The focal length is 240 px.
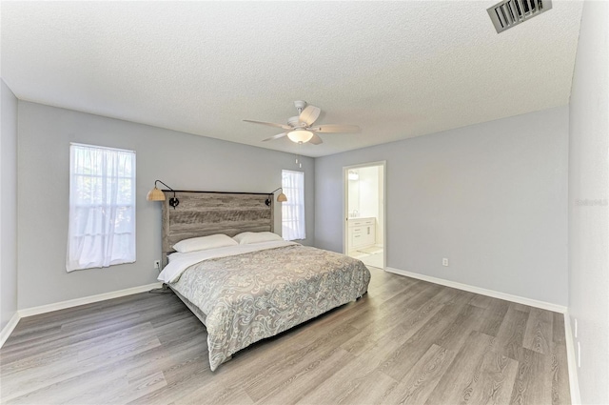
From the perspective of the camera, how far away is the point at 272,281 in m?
2.44

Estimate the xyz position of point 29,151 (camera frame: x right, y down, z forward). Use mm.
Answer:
(-3178, -595, 2826)

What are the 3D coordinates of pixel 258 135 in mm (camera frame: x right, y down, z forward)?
(-787, -1136, 4164)

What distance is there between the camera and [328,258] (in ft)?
10.5

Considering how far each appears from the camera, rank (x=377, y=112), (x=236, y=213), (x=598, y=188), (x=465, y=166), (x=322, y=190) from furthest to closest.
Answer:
1. (x=322, y=190)
2. (x=236, y=213)
3. (x=465, y=166)
4. (x=377, y=112)
5. (x=598, y=188)

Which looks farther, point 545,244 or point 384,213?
point 384,213

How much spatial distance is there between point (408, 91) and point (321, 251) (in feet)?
7.70

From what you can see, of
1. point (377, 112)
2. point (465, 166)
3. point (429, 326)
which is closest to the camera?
point (429, 326)

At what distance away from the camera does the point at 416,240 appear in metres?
4.25

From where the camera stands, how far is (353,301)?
3256 millimetres

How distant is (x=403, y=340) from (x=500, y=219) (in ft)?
7.52

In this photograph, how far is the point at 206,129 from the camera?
3.80 metres

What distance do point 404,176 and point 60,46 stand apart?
14.7ft

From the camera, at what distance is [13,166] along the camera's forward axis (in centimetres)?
263

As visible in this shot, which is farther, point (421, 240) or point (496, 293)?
point (421, 240)

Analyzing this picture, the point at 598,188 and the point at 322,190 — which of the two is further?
the point at 322,190

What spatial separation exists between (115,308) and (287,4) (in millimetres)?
3690

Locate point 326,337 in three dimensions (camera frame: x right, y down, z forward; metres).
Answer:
(0.22, 1.34, 2.42)

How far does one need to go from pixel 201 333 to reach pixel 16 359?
1.42 metres

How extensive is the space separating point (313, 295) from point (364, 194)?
5507 millimetres

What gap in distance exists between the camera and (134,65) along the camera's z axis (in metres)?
2.06

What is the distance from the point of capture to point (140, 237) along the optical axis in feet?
11.7

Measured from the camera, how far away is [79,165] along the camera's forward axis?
310 centimetres
